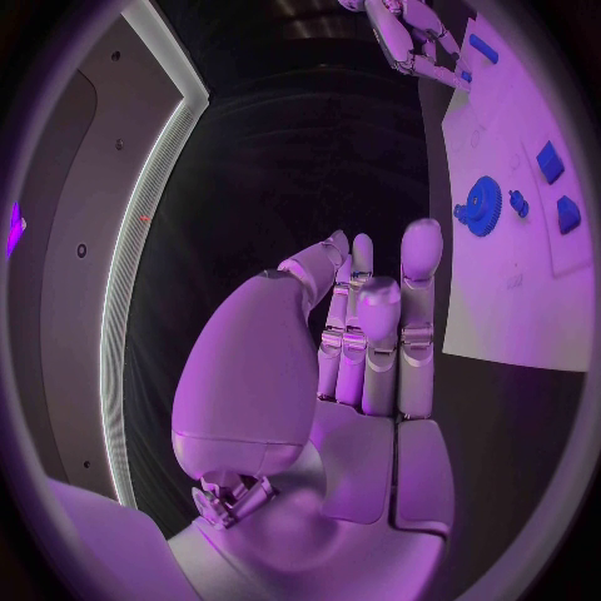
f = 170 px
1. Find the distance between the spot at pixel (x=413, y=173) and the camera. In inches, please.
Somewhere near 22.4 inches.
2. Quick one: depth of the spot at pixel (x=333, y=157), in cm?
Approximately 66.4 centimetres.
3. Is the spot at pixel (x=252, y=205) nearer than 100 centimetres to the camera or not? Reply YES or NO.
YES
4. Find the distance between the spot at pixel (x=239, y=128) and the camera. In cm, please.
Approximately 86.5 centimetres.
